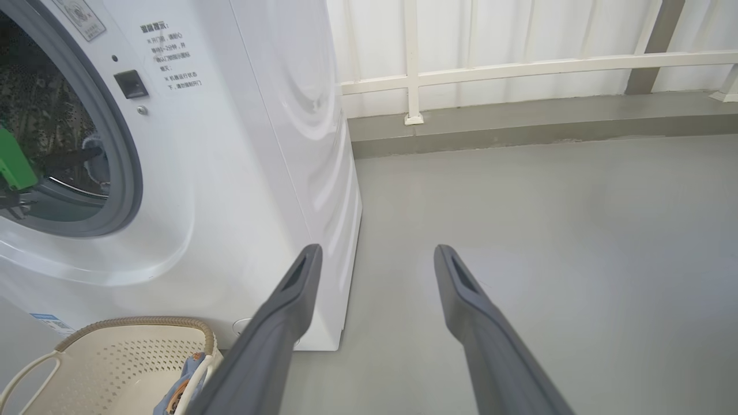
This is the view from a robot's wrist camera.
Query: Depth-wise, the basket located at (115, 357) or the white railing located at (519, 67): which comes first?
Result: The basket.
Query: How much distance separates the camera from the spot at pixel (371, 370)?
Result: 45 cm.
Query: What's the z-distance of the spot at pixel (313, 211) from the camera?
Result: 39 cm.
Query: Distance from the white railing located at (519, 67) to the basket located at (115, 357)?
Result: 128 cm.
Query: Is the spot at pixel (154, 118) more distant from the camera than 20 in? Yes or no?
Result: No.
